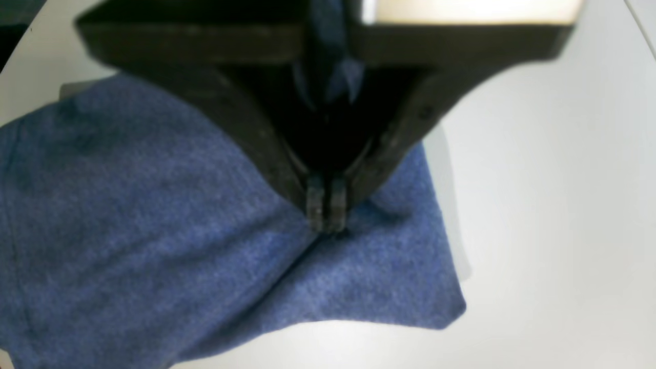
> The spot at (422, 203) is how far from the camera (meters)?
About 0.128 meters.
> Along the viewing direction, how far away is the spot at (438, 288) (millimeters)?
About 128 millimeters.
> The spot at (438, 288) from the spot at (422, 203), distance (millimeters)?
About 40 millimeters.
